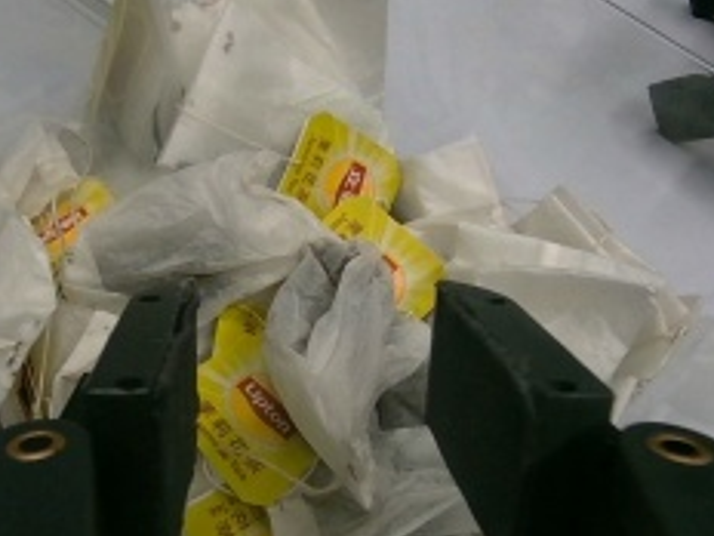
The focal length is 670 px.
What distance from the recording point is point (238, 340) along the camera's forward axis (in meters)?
0.136

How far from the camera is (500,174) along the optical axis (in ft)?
0.846

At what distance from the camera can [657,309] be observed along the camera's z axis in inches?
6.07

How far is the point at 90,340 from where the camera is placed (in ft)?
0.401

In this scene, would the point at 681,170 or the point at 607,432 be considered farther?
the point at 681,170

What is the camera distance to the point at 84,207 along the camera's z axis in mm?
147

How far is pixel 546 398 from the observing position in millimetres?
73

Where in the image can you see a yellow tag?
[244,414]

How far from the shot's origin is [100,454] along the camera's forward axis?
0.069 m

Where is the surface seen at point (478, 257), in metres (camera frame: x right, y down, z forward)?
(0.024, -0.002, 0.145)

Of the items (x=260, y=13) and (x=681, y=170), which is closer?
(x=260, y=13)

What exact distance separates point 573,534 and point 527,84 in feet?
0.783

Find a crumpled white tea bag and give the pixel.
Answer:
(343, 355)

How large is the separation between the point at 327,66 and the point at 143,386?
120 mm

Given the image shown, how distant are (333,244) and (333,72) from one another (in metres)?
0.057

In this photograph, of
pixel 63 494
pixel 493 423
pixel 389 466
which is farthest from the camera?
pixel 389 466

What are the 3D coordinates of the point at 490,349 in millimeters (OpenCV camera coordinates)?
(16, 10, 83)

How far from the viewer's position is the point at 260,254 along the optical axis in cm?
13.7

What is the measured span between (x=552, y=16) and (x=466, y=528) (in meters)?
0.258
